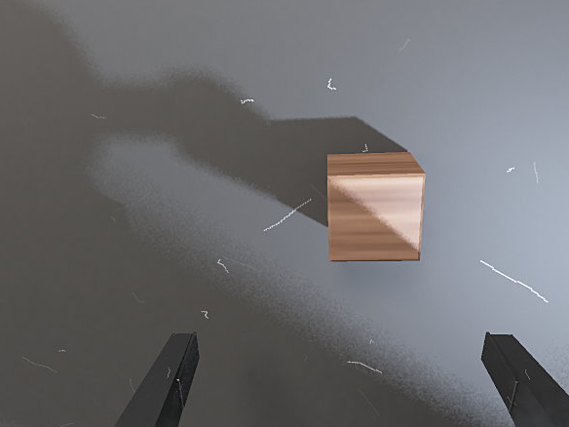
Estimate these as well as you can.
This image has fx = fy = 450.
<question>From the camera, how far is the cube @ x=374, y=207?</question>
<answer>5.2 inches</answer>
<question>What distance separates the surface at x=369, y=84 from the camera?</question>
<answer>5.8 inches</answer>
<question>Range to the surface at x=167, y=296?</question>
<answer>7.2 inches</answer>
